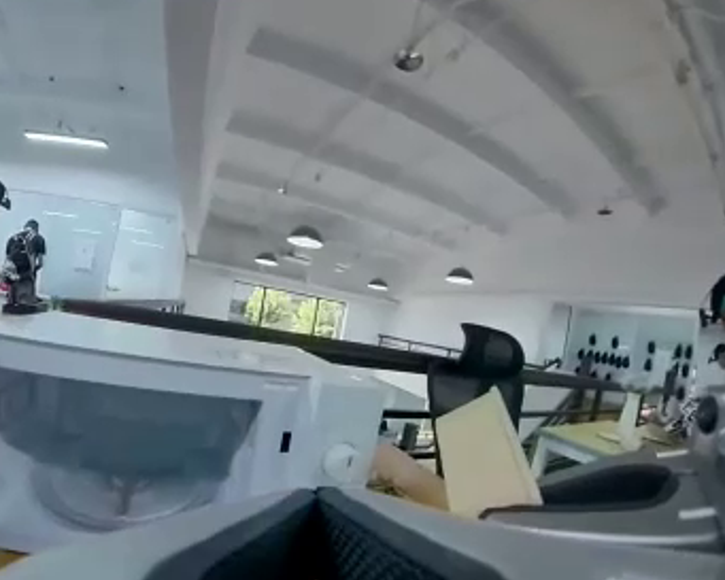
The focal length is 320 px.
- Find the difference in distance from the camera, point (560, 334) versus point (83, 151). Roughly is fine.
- 248 cm
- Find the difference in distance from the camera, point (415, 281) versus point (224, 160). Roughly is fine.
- 207 cm
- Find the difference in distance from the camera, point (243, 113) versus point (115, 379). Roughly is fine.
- 371 cm
